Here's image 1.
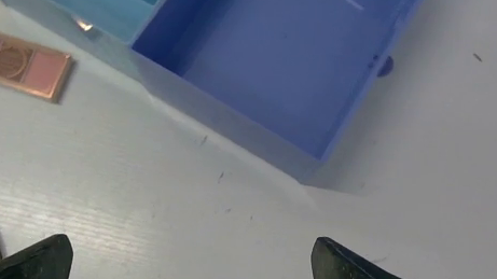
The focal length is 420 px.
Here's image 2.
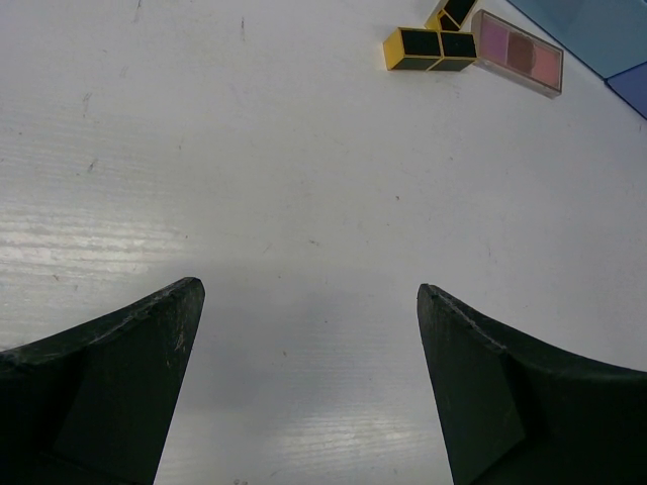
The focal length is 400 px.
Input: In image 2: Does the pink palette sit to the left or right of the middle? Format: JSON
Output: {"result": "right"}
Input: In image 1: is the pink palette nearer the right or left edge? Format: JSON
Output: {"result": "left"}
